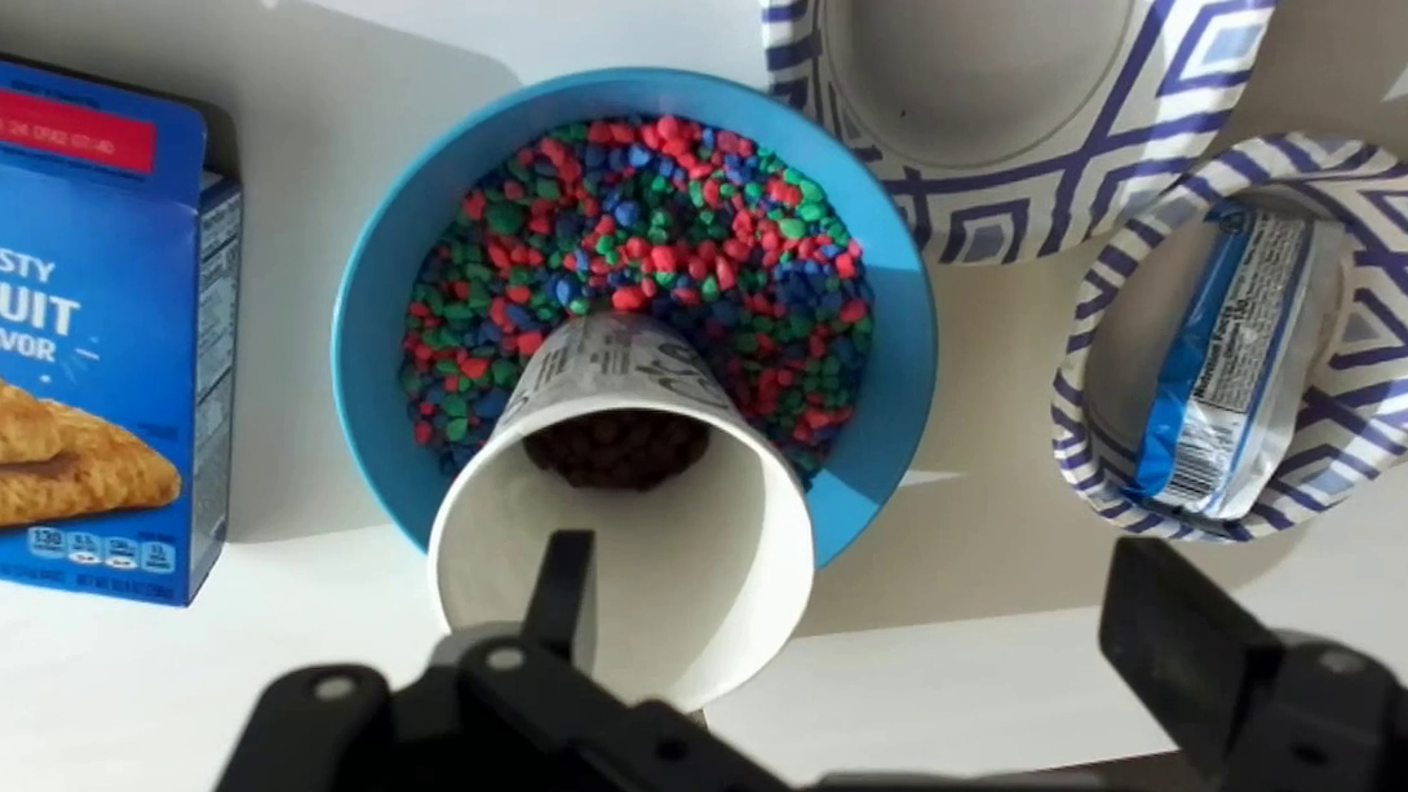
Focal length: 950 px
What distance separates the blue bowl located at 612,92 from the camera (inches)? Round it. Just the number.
10

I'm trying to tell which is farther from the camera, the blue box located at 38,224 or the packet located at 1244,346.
packet

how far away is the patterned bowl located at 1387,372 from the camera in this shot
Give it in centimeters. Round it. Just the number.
34

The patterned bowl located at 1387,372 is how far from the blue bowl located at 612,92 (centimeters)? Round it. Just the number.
30

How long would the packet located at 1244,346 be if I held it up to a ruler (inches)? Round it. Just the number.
4

